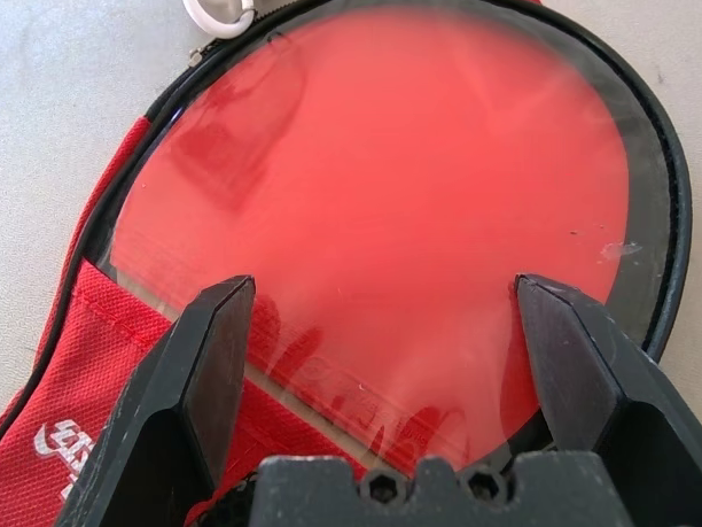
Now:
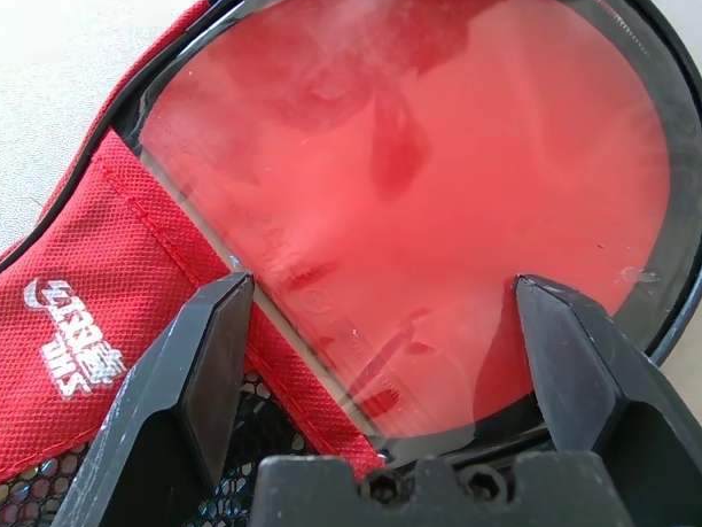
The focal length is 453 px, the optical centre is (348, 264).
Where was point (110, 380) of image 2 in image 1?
hidden
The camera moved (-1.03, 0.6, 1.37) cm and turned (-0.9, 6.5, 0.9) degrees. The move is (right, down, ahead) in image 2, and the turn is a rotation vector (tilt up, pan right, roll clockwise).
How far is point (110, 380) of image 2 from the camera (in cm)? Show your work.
Same point in image 1: hidden, so can't triangulate
Depth ≈ 11.5 cm
